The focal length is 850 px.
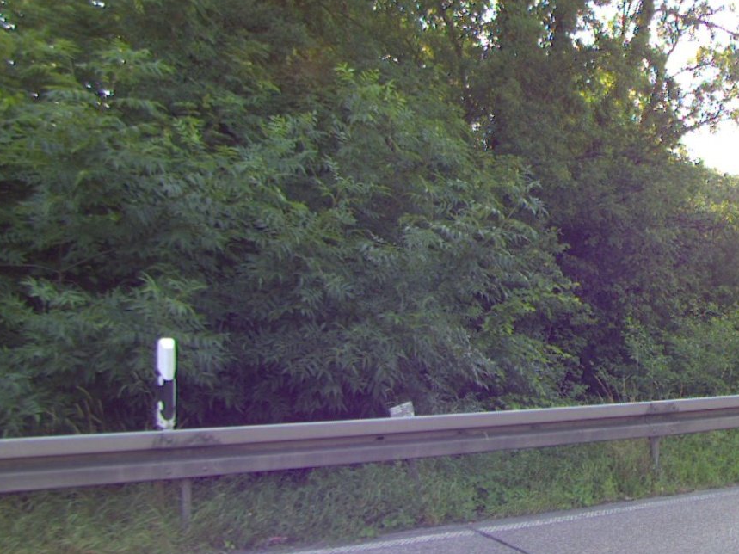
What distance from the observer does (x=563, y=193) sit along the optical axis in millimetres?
15361

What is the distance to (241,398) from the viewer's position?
7625 millimetres

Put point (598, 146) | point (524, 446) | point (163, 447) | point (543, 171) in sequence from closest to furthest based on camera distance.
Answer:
point (163, 447), point (524, 446), point (543, 171), point (598, 146)

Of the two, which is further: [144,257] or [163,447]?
[144,257]

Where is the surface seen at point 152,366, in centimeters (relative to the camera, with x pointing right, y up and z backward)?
(-135, -56, -585)

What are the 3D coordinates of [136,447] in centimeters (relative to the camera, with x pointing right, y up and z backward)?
(-143, -105, -574)

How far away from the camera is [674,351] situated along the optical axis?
47.6ft

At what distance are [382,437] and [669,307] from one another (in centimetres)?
1258

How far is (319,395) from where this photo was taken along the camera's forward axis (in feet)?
22.8

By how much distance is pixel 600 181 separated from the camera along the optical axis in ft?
50.4

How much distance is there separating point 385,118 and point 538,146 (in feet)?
25.0

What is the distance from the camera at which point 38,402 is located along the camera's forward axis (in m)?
6.32

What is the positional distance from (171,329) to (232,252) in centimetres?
235

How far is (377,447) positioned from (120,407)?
2.13 metres

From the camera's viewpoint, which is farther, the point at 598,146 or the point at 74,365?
the point at 598,146

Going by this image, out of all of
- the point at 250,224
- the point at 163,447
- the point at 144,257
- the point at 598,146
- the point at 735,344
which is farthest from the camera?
the point at 598,146

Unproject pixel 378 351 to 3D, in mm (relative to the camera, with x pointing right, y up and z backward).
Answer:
(84, -569, -6902)

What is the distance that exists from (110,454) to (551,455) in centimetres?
349

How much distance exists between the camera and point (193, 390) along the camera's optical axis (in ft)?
22.8

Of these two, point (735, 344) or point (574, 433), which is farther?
point (735, 344)

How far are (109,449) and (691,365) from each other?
10502 mm

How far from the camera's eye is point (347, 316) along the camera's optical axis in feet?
26.6

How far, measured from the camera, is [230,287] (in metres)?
7.75
